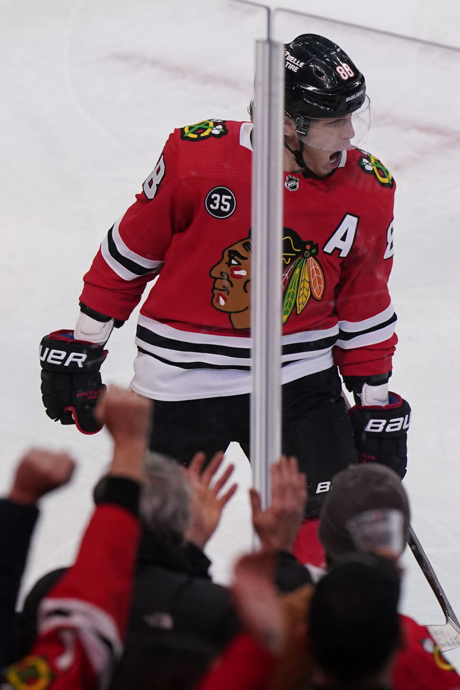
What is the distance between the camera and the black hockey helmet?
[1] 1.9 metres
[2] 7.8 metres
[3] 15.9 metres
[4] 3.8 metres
[4]
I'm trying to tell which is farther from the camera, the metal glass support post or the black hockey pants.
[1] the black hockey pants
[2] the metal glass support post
[1]
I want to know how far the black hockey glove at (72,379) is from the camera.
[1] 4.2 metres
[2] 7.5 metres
[1]
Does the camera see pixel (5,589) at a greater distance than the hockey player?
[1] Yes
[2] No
[2]
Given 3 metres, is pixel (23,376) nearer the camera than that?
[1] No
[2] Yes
[1]
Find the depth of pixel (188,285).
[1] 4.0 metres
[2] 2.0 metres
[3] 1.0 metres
[1]
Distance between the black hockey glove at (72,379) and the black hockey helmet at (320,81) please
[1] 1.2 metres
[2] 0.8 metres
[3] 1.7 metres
[1]
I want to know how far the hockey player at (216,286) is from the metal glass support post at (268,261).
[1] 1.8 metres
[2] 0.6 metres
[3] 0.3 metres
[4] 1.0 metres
[2]
